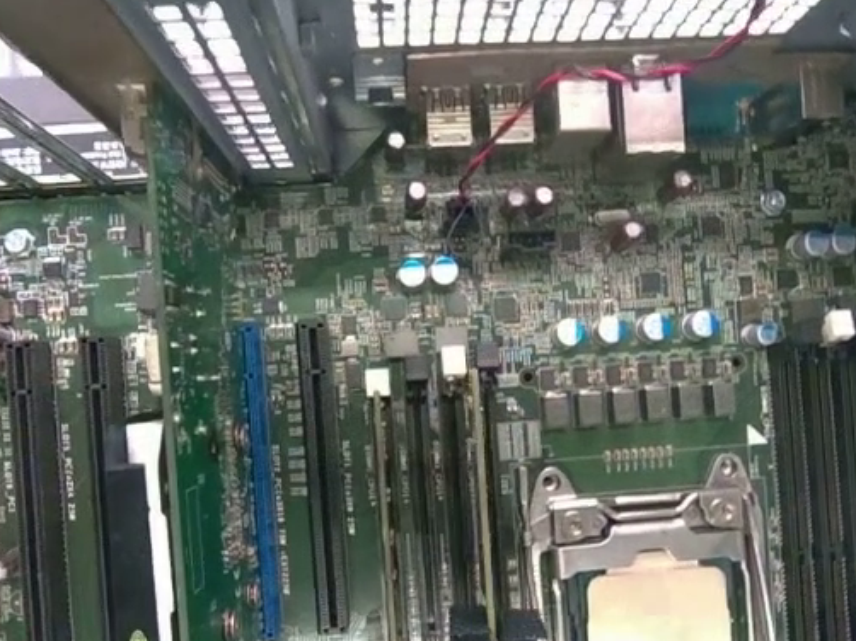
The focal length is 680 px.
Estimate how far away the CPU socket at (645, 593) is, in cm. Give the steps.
Physical size: about 7.1 cm
Edges: (536, 601), (767, 585)
Apparent size = sqrt((767 - 536)^2 + (601 - 585)^2) = 232 px
Distance from the camera = focal length * physical size / apparent size = 680 * 7.1 / 232 = 20.8 cm
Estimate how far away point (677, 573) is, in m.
0.202
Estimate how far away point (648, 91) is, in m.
0.180
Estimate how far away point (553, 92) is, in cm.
18.4
